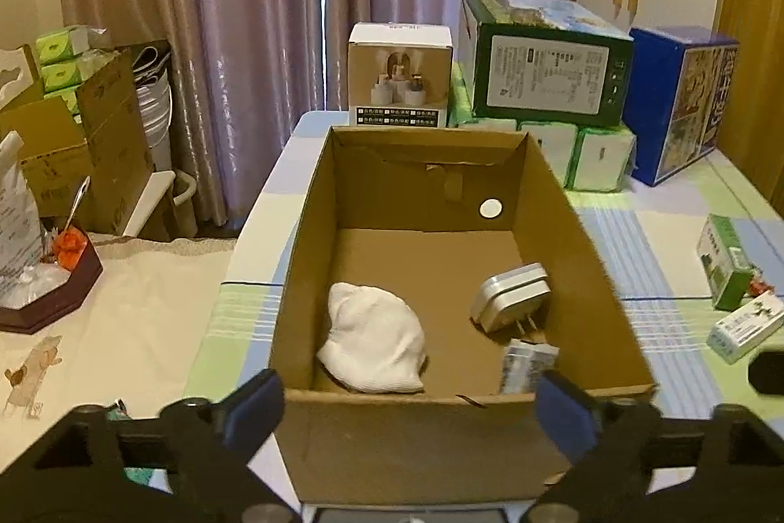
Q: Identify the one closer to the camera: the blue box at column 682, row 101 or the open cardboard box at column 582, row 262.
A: The open cardboard box
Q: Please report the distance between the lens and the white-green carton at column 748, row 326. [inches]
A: About 16.5 in
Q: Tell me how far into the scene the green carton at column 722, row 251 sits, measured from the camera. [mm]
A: About 477 mm
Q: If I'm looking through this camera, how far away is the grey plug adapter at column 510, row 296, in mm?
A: About 406 mm
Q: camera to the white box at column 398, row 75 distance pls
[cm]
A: About 59.9 cm
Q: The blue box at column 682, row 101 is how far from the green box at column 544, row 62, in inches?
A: About 9.4 in
